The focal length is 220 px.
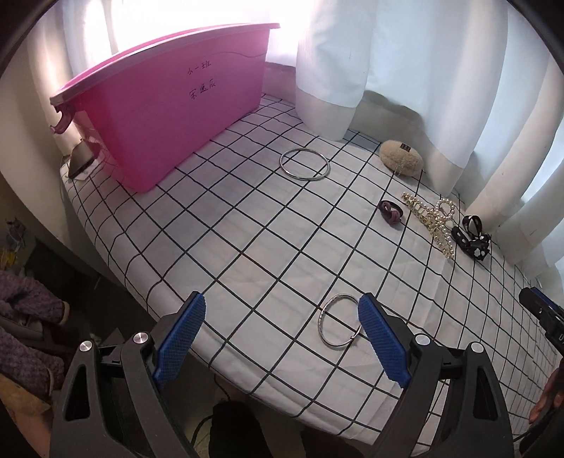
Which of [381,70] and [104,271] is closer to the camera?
[381,70]

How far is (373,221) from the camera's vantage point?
255 millimetres

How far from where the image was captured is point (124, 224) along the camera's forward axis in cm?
22.8

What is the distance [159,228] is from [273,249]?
13.9cm

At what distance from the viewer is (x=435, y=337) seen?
0.589 ft

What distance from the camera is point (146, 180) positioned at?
9.46 inches

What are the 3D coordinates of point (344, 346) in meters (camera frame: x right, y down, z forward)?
(0.058, 0.104, 0.177)

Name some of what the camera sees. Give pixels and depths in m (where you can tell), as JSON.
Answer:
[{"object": "fuzzy tan puff", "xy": [401, 158], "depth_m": 0.281}, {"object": "bigger silver ring", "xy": [305, 165]}, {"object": "checked cloth", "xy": [246, 254], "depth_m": 0.221}, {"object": "big pink tub", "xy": [169, 116], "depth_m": 0.209}]

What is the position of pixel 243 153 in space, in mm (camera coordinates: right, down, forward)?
(-58, -122, 304)

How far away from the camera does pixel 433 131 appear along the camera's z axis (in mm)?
258

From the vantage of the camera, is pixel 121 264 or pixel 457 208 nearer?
pixel 121 264

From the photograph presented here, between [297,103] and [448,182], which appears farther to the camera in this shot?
[297,103]

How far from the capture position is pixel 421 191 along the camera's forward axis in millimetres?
294

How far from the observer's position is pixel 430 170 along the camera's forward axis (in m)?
0.295

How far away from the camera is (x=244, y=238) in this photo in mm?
230

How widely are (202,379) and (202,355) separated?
0.798m

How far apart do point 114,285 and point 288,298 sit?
3.830 ft

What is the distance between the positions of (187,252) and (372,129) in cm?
37.5
